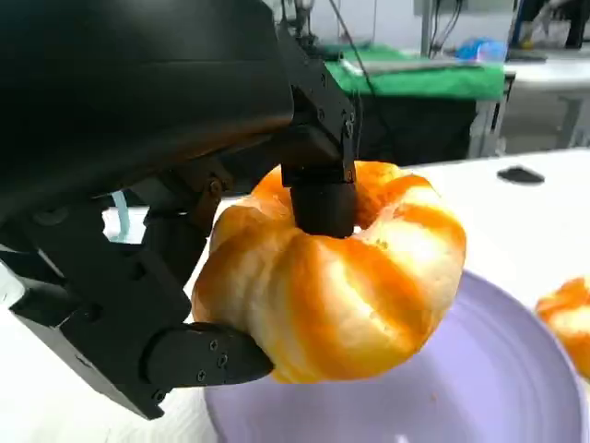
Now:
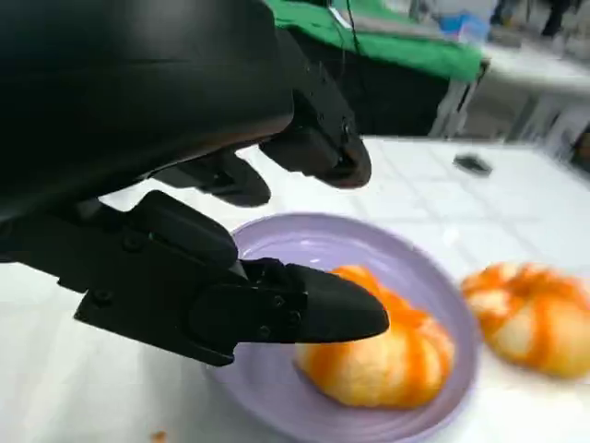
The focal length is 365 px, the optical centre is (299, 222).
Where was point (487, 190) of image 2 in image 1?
[541, 201]
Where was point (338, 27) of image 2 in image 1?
[350, 74]
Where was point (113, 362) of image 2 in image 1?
out of view
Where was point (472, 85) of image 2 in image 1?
[501, 102]
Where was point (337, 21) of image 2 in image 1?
[349, 69]
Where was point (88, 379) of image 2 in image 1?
out of view
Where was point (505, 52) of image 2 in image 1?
[530, 65]
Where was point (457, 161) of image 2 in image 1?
[501, 175]
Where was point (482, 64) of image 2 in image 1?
[507, 77]
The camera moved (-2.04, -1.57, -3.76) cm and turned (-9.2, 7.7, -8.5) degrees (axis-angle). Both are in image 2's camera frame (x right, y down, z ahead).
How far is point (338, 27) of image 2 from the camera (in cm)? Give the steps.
In image 1: (350, 74)
Lens distortion: small
With the camera's turn undone = (350, 74) rotated by (9.2, -7.7, 8.5) degrees = (330, 10)
Parallax in y = 10 - 27 = -17 px
Pixels from centre = 10 - 222 = -212 px
Depth = (focal length * move down - pixels from centre * move ahead) / parallax = (365 * (-1.57) - (-212) * (-3.76)) / (-17) = (-573.05 - 797.12) / (-17) = -1370.17 / (-17) = 80.6 cm
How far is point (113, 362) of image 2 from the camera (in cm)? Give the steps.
In image 1: out of view, so can't triangulate
Depth by eye ~ 22.2 cm
